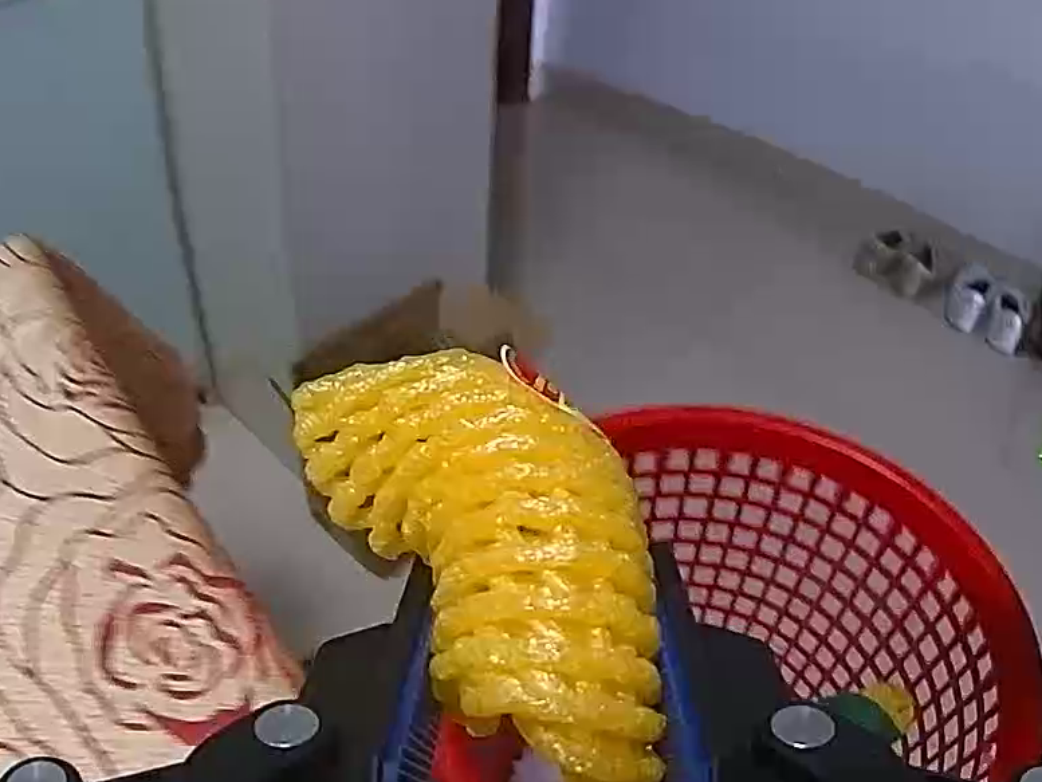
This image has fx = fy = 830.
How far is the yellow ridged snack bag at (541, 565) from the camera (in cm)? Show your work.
Real span ~ 2.9 cm
Edges: (434, 629), (639, 507)
Span in the image = sqrt((639 - 434)**2 + (629 - 507)**2) = 239 px
Depth = focal length * real span / span in the image = 830 * 2.9 / 239 = 10.1 cm
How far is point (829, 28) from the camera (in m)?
1.72
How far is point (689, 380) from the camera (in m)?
1.39
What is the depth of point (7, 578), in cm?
21.9
